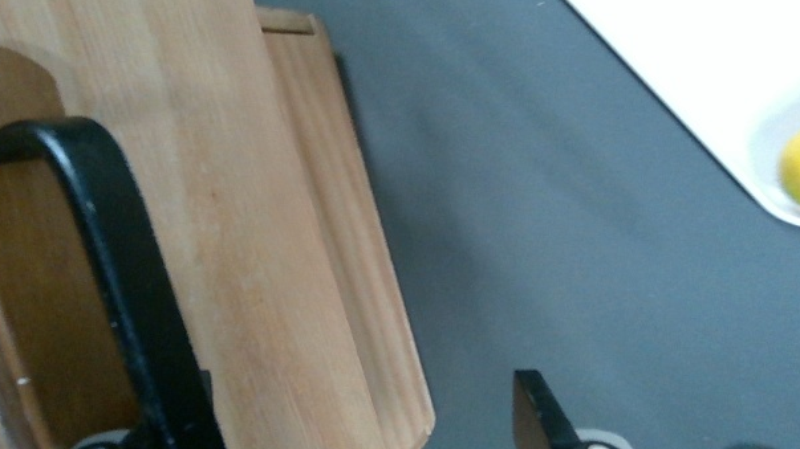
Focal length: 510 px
Q1. In the gripper's own coordinates, how far up or down is the handle at <125, 284> from its approach axis?
A. up 1.7 inches B. down 1.7 inches
A1. A.

Q2. Where's the handle at <125, 284> relative to the claw, left or right?
A. left B. right
A2. A.

